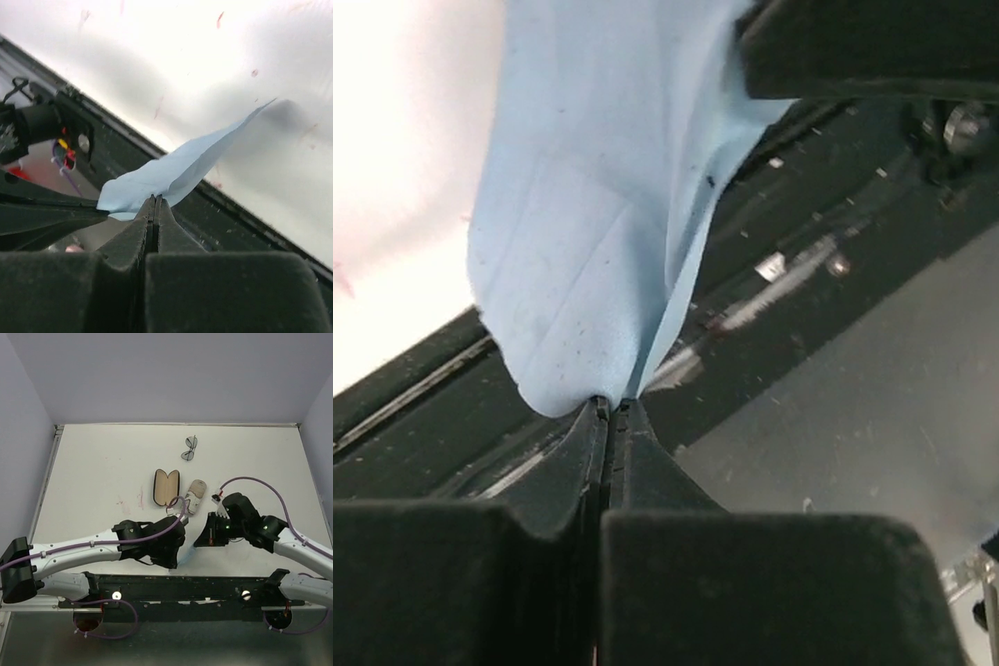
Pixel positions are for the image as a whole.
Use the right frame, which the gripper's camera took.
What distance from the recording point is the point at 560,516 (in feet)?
0.223

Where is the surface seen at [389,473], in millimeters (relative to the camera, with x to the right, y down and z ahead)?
(-130, 66, 246)

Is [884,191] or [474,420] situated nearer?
[474,420]

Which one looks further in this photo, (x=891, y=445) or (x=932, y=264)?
(x=891, y=445)

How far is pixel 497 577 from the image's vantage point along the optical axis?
0.125ft

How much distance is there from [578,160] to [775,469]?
0.905 ft

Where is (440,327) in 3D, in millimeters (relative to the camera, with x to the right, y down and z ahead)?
(-96, -2, 227)

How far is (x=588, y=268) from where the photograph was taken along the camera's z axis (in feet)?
0.460

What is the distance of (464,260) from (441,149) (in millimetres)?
44

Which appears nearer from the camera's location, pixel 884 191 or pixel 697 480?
pixel 884 191

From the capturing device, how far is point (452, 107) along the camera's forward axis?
193 mm

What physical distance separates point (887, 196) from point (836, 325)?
78mm

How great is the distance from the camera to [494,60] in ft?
0.632

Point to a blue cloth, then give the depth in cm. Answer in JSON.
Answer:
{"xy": [595, 208], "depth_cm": 14.3}

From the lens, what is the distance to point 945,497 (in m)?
0.489

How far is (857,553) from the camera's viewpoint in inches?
1.28

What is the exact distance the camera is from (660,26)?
12.2cm

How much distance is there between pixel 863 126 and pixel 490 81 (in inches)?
7.23
